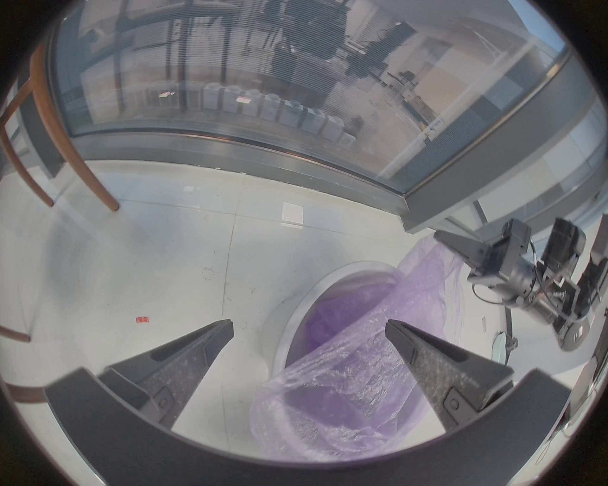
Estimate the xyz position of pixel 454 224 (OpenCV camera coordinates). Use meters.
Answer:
(0.899, -0.113, 0.763)

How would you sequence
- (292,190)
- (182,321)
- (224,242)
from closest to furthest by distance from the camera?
(182,321) → (224,242) → (292,190)

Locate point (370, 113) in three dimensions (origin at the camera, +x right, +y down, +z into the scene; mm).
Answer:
(181, -352, 352)

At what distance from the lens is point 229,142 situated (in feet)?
1.301

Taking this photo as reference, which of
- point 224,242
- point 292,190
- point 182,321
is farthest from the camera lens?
point 292,190

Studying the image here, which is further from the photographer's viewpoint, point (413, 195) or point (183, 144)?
point (413, 195)

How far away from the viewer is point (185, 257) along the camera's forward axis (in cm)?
29.7

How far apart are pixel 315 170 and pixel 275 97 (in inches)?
9.31

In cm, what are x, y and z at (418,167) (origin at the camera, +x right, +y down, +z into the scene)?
(43.0, -28.5, 50.4)

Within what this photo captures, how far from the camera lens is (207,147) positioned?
364 millimetres

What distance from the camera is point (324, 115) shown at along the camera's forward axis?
1.204ft

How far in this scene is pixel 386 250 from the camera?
0.562 metres

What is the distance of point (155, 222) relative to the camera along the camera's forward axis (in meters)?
0.288

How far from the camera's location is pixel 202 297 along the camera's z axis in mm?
287

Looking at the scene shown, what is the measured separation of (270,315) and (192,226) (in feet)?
0.859

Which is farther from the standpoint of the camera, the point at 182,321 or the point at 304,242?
the point at 304,242

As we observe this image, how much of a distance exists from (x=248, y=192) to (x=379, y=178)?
0.481 meters

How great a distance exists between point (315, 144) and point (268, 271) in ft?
1.289

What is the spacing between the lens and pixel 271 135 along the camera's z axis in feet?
1.380

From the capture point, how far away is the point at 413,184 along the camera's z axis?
1.913 ft

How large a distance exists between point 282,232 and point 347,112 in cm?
36.9

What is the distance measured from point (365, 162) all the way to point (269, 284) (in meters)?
0.495

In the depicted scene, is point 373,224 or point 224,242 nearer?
point 224,242
